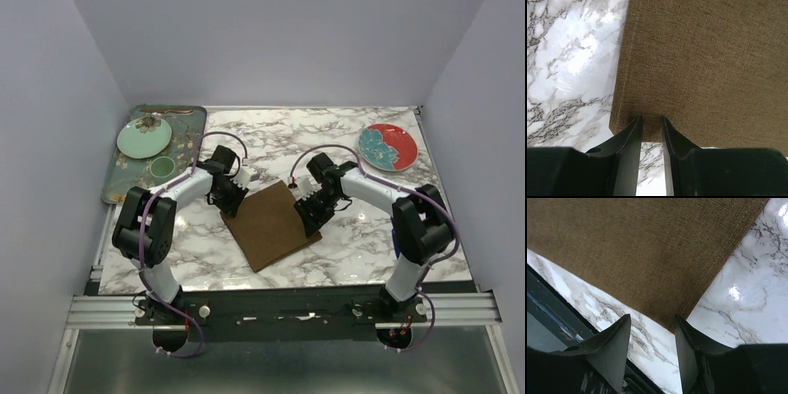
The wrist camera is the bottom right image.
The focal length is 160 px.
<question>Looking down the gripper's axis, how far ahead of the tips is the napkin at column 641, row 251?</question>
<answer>About 5 cm.</answer>
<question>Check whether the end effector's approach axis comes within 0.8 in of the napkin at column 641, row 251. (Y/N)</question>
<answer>N.</answer>
